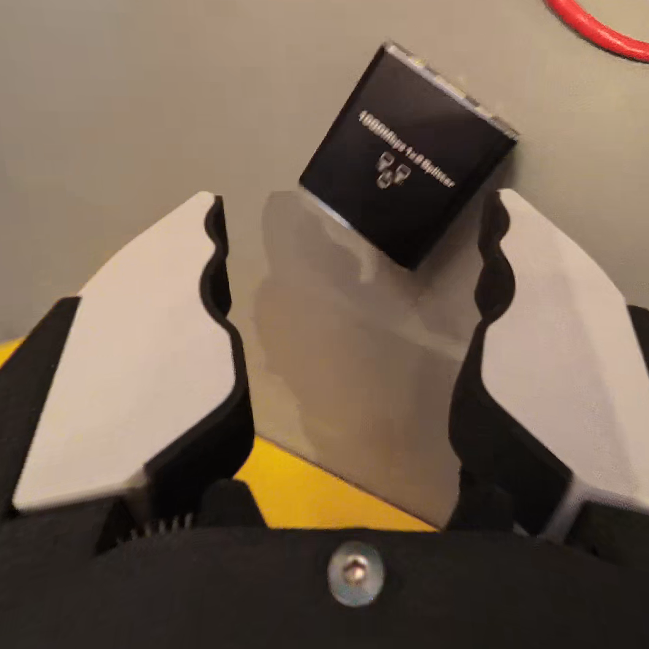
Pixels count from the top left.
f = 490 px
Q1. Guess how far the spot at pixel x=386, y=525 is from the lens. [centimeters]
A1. 22.7

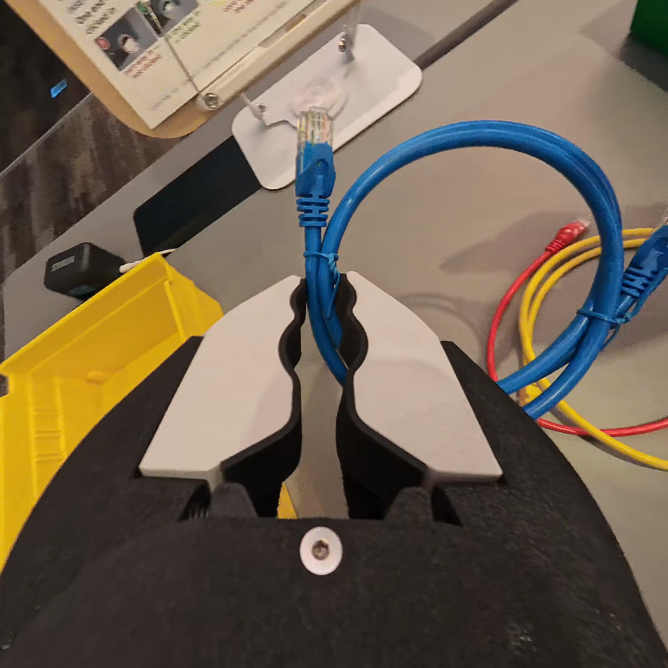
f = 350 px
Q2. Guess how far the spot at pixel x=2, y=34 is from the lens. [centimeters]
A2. 303.4

